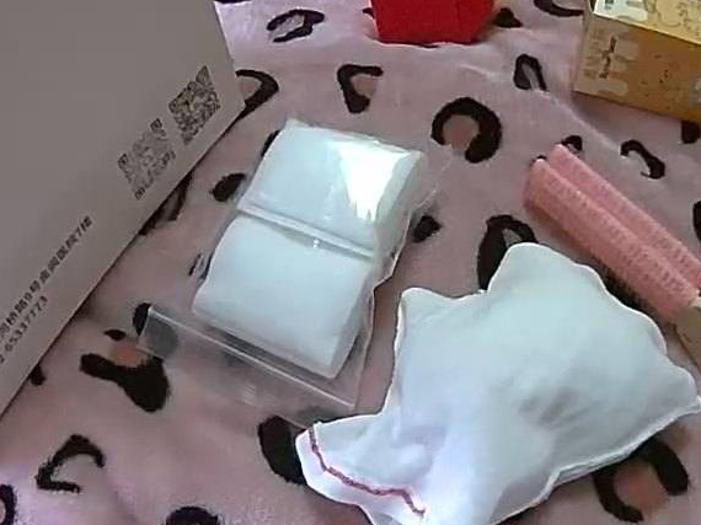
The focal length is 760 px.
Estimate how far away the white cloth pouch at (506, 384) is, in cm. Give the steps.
Actual size ≈ 10.7 cm
Opposite edges: (342, 505), (619, 302)
Apparent size = √((619 - 342)² + (505 - 302)²) = 343 px
Depth = focal length × actual size / apparent size = 760 × 10.7 / 343 = 23.7 cm
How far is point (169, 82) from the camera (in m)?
0.272
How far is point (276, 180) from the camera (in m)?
0.268
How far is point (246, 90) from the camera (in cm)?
33.6
